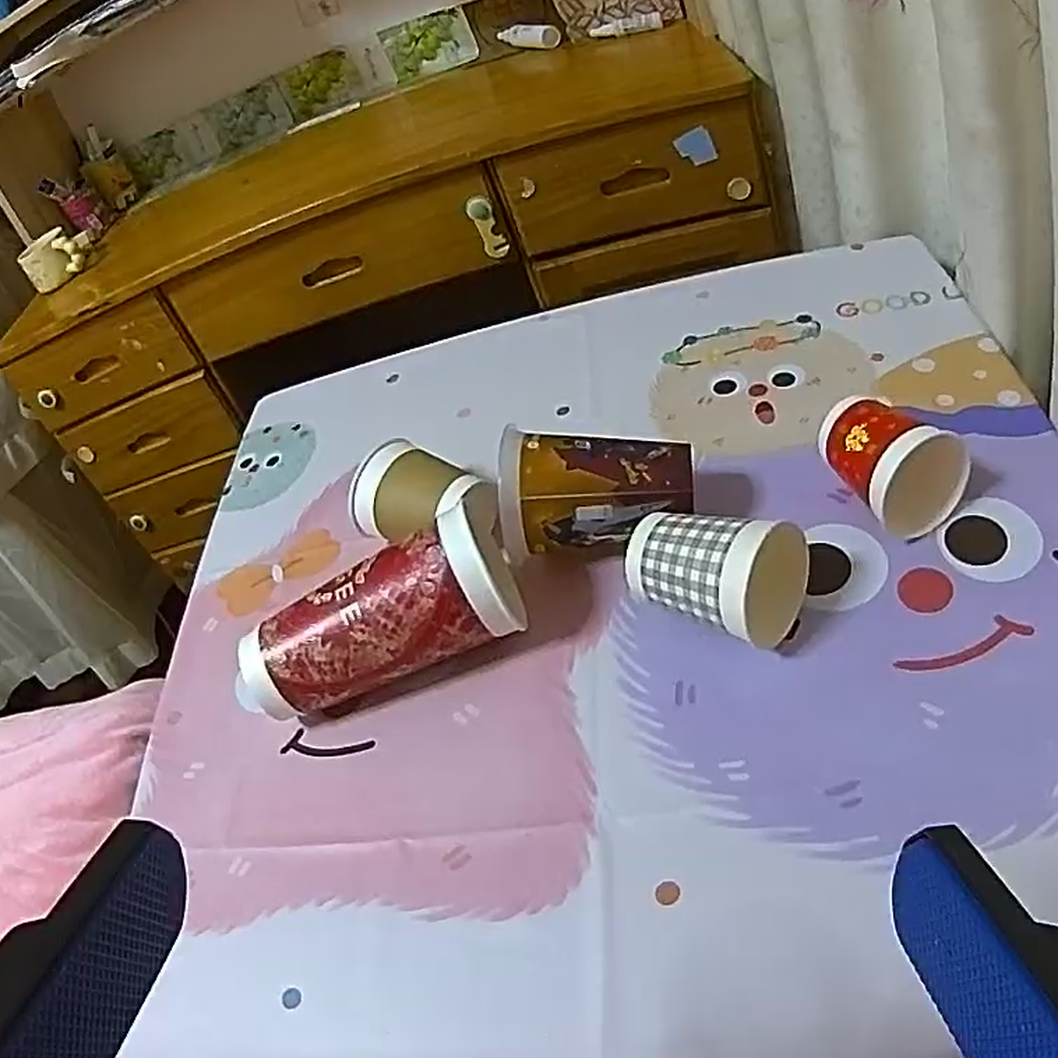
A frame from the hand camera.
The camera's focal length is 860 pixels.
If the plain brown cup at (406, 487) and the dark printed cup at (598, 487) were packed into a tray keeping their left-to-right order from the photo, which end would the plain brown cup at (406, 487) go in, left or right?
Left
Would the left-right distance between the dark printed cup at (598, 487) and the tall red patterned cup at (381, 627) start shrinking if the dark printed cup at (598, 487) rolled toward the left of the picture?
Yes
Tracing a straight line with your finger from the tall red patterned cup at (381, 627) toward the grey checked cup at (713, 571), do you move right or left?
Right
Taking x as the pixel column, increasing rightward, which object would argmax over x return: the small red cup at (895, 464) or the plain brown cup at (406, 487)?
The small red cup
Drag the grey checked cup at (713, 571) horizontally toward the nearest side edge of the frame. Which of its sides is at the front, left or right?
Right
